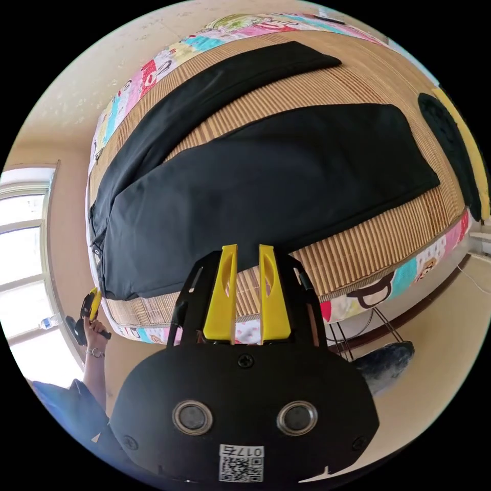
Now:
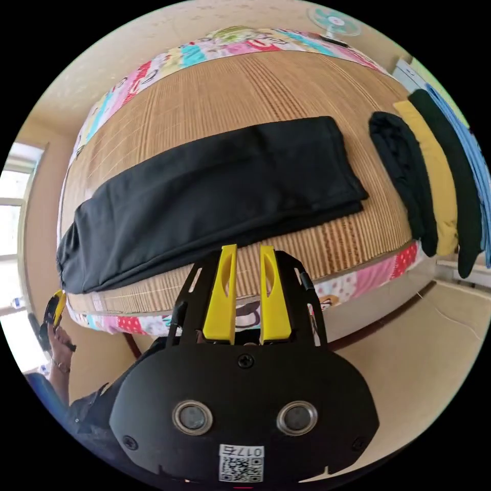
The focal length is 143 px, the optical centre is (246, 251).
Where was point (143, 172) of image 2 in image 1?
[181, 169]
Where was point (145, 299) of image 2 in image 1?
hidden
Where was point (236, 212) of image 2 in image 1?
[346, 212]
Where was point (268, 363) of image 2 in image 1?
on the gripper
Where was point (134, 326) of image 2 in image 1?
hidden
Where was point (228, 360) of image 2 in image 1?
on the gripper
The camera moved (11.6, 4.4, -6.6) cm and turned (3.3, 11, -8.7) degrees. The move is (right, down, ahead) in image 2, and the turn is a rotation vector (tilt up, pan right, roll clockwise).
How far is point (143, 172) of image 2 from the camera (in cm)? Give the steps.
Same point in image 1: (181, 169)
Lens distortion: too large to triangulate
Estimated depth ≈ 24.8 cm
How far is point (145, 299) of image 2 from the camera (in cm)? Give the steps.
Same point in image 1: hidden, so can't triangulate
Estimated depth ≈ 27.5 cm
